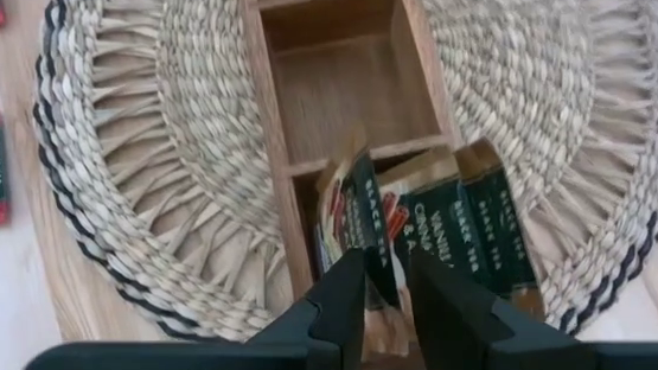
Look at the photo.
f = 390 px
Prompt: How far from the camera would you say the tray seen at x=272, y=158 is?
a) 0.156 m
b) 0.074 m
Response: a

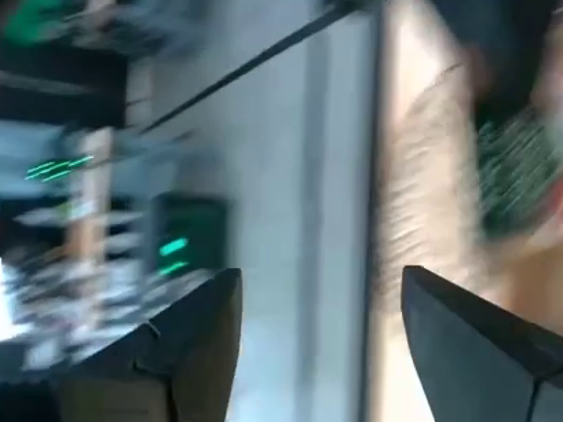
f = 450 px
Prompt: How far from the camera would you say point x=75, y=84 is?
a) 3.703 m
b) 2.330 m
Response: a

